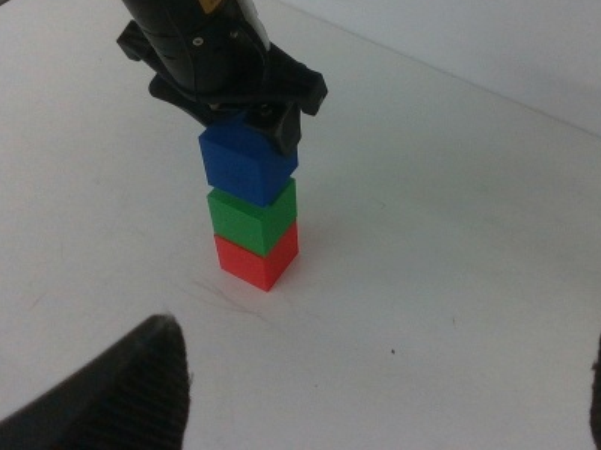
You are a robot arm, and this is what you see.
Q1. gripper has to go right for the green cube? Write 1 for yes and 0 for no.
A1. 0

Q2. What is the depth gap between the gripper fingertips and the green cube, along the approach direction only? Roughly is fine.
A2. Around 38 cm.

